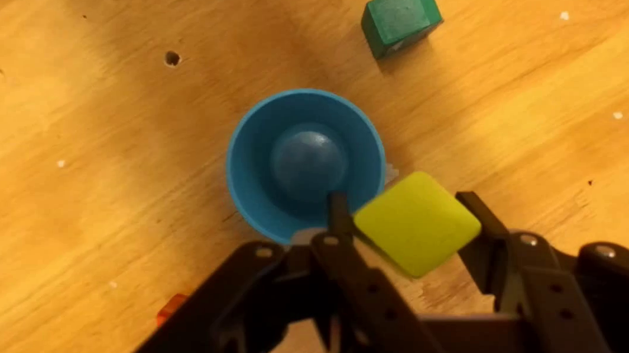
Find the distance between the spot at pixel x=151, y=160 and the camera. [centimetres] ~31.6 cm
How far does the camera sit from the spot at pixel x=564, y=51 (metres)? ~0.306 m
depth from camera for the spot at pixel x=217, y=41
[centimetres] ~31.2 cm
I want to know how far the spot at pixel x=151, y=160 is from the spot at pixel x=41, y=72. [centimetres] ~9.8 cm
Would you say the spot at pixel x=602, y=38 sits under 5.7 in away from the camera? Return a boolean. False
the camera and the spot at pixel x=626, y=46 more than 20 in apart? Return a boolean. False
